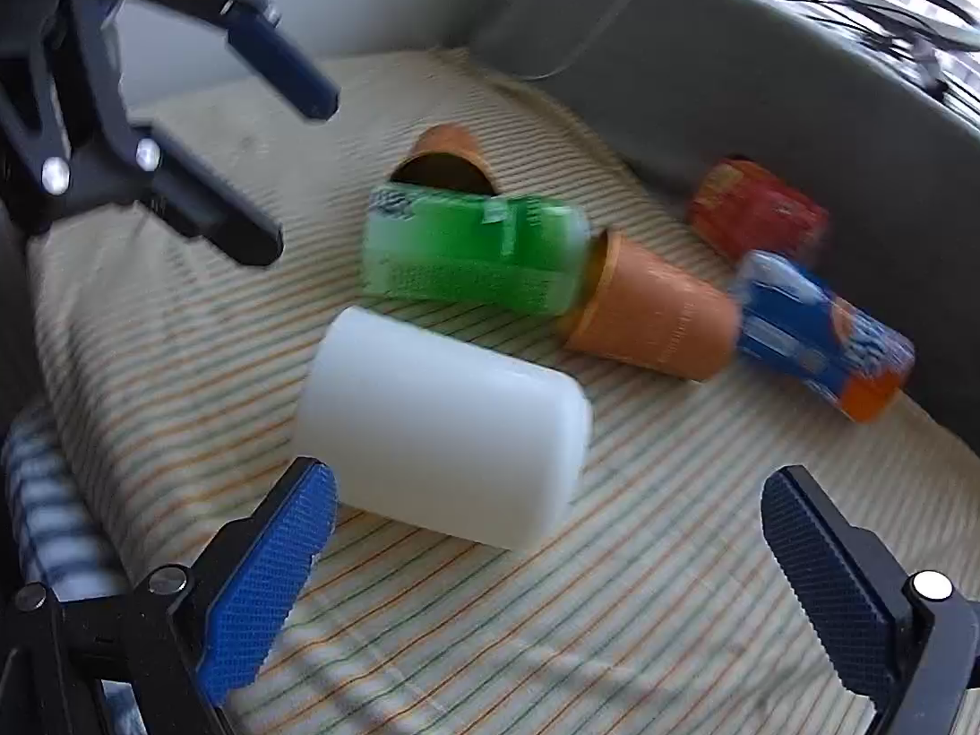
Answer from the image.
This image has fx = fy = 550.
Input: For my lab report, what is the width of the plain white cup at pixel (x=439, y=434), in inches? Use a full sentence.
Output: The width across the plain white cup at pixel (x=439, y=434) works out to 2.6 in.
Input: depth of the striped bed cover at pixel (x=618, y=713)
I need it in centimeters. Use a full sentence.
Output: The striped bed cover at pixel (x=618, y=713) lies at roughly 16.3 cm from the camera.
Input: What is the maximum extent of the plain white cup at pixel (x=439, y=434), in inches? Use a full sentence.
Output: Taking its longest dimension, the plain white cup at pixel (x=439, y=434) measures about 3.7 in.
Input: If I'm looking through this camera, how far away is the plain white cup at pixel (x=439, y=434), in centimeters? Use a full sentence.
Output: The estimated depth of the plain white cup at pixel (x=439, y=434) from the camera is 16.7 cm.
